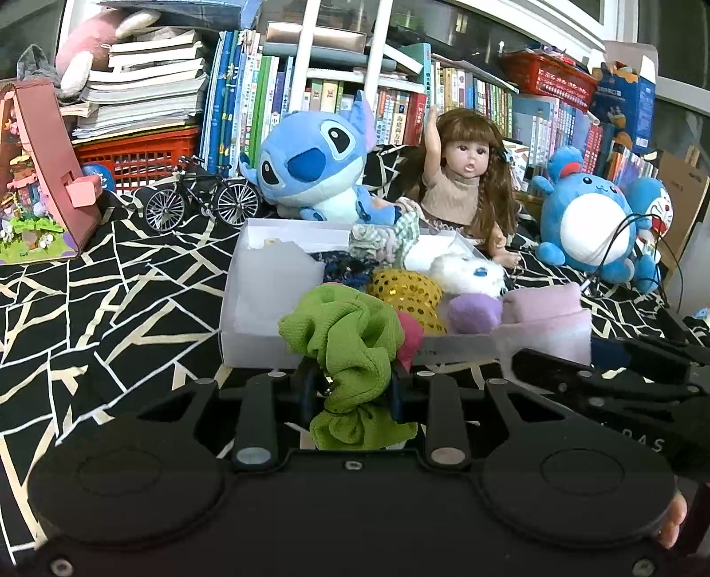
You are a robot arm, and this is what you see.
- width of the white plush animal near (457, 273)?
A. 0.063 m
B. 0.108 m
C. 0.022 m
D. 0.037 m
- D. 0.037 m
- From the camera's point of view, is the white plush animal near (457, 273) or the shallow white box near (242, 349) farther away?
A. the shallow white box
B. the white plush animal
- B. the white plush animal
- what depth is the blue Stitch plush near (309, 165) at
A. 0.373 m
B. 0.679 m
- A. 0.373 m
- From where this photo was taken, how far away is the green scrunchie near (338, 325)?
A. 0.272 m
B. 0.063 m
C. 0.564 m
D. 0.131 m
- D. 0.131 m
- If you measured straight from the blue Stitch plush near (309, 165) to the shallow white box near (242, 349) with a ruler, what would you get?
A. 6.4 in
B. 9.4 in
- B. 9.4 in
